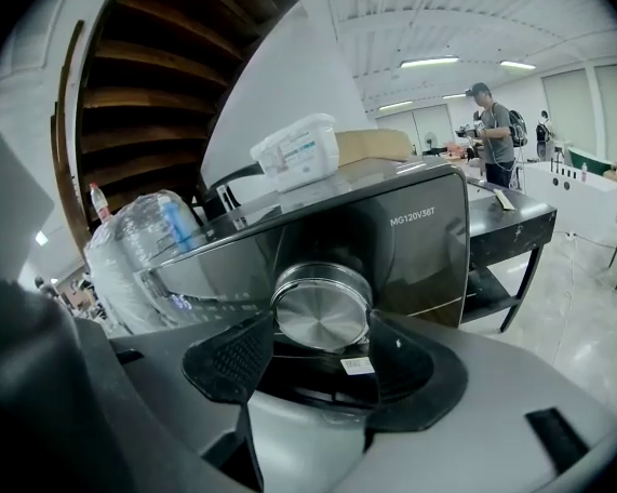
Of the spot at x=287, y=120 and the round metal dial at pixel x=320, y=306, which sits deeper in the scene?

spot at x=287, y=120

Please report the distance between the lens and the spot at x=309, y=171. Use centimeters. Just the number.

24.9

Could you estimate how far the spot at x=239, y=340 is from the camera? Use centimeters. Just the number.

6.6

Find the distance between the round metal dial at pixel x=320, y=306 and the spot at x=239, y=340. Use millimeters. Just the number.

44

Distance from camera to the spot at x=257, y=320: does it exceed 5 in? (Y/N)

N.

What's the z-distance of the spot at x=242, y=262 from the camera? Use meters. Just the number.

0.117

